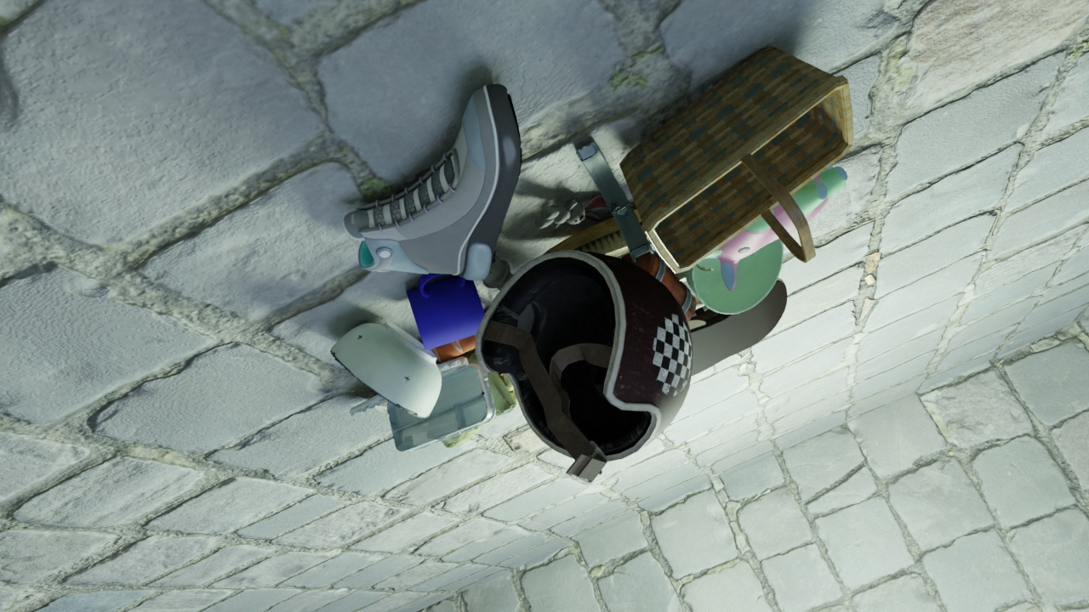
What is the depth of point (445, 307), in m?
0.945
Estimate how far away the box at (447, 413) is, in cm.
117.4
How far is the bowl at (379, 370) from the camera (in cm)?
101.6
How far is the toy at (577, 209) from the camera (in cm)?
94.5
